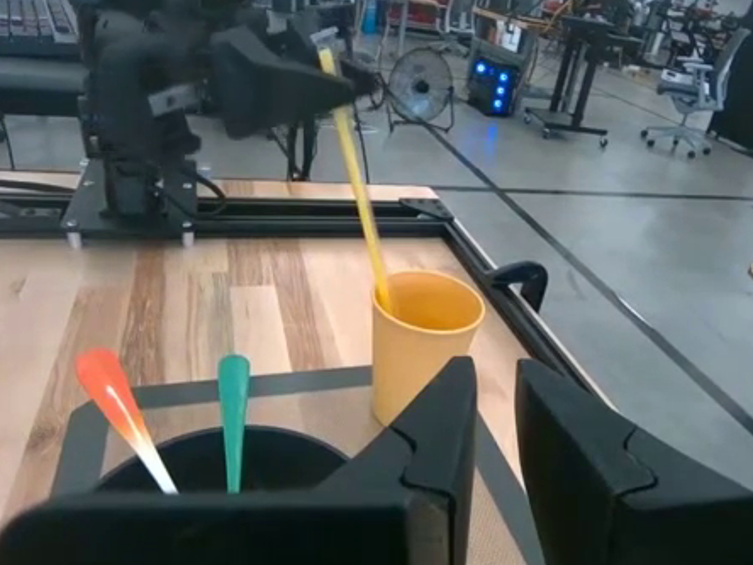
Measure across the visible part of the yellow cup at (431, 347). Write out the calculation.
True size ≈ 6.7 cm
Endpoints: (373, 347), (468, 347)
Size in the image = 468 − 373 = 95 px
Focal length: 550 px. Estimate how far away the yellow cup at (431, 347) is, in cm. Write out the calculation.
Distance = focal length × true size ÷ size in the image = 550 × 6.7 ÷ 95 = 38.8 cm
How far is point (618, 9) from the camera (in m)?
4.288
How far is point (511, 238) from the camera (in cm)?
284.0
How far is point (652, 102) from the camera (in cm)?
596.4
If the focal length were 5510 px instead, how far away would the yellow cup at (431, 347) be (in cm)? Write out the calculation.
Distance = focal length × true size ÷ size in the image = 5510 × 6.7 ÷ 95 = 388.6 cm
